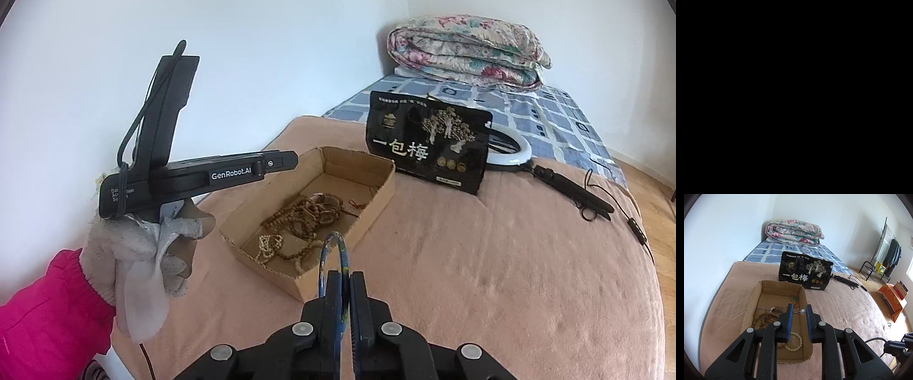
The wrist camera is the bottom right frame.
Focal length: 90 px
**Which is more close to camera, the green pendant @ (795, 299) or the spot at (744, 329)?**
spot at (744, 329)

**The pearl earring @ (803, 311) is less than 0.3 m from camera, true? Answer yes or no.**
Yes

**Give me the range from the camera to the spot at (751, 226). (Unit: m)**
0.526

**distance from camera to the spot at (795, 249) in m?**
0.883

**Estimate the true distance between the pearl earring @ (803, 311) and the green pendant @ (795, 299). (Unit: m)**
0.227

